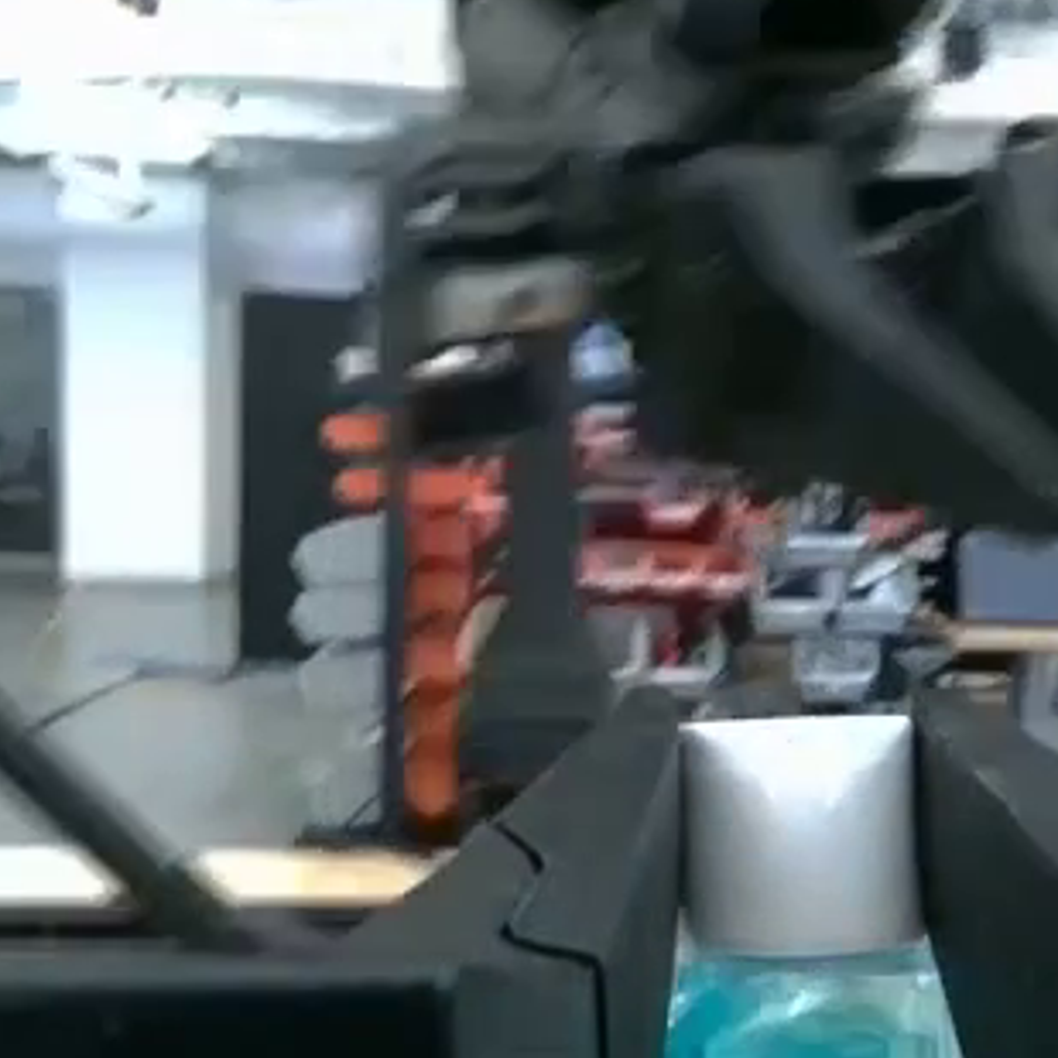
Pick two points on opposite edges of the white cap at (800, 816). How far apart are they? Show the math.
Real size ≈ 2.0 cm
Edges: (799, 716), (803, 953)
Apparent size = √((803 − 799)² + (953 − 716)²) = 237 px
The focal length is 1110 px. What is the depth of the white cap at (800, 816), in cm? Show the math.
Depth = focal length × real size ÷ apparent size = 1110 × 2.0 ÷ 237 = 9.4 cm
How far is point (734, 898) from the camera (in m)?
0.094
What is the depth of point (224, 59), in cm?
399.0
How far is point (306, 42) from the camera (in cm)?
399.2
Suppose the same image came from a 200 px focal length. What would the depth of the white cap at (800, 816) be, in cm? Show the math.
Depth = focal length × real size ÷ apparent size = 200 × 2.0 ÷ 237 = 1.7 cm
